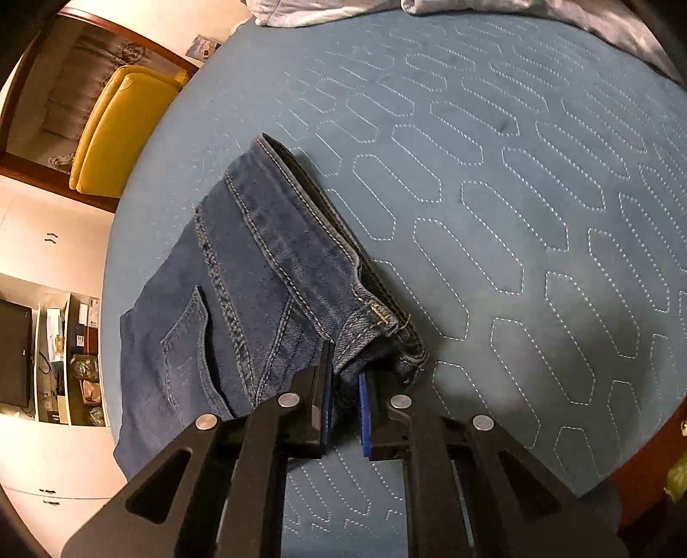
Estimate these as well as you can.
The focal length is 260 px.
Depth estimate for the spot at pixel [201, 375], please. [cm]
19.2cm
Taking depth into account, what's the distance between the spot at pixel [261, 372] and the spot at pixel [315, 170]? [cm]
15.0cm
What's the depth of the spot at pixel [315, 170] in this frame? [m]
0.189m
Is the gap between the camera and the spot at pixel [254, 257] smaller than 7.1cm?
no
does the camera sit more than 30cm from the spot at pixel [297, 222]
no
